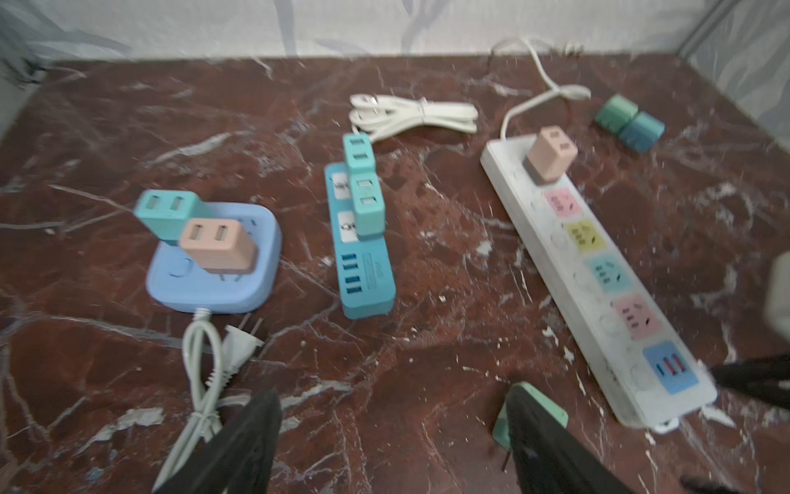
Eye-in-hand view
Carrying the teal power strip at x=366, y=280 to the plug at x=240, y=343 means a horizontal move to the left in the frame.
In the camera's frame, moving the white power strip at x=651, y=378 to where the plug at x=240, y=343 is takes 34cm left, 3cm up and 0cm back.
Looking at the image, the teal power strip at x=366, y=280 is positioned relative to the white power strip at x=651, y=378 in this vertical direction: up.
